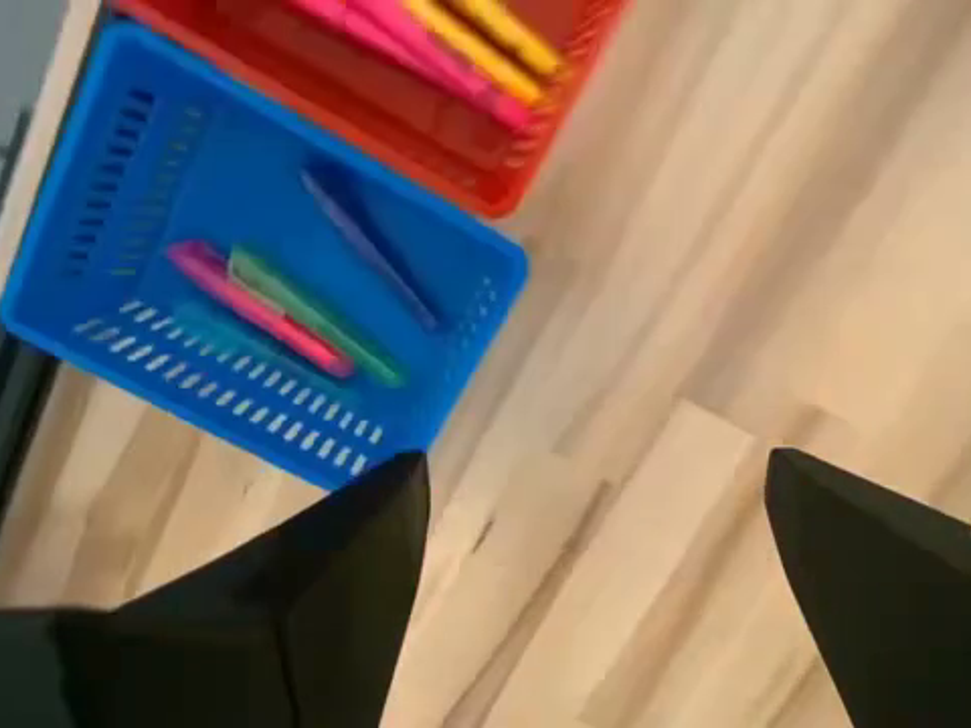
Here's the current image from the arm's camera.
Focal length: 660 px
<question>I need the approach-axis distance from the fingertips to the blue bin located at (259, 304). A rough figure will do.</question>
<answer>0.16m</answer>
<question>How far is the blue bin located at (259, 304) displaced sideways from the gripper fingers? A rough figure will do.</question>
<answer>left: 0.13m</answer>
